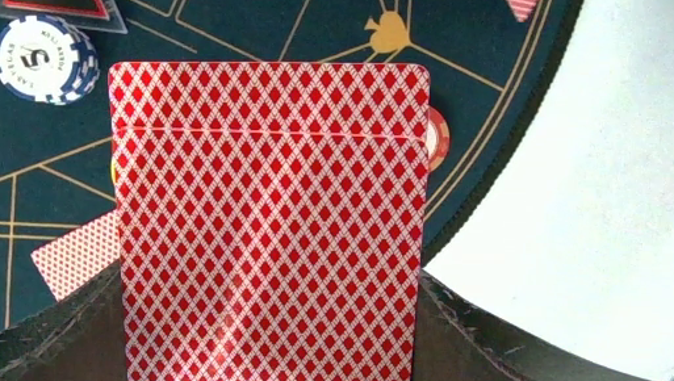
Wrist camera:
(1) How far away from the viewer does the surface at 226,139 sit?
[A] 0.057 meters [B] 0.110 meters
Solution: B
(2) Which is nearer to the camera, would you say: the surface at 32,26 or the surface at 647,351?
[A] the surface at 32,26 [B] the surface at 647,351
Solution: A
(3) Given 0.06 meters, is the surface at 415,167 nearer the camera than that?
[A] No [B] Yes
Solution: A
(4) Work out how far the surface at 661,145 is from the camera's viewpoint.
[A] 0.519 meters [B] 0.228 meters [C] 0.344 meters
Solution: C
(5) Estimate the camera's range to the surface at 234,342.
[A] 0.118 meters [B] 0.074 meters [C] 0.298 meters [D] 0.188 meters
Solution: A
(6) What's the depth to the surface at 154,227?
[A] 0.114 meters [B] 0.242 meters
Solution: A
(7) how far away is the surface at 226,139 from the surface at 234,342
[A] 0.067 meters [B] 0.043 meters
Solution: B
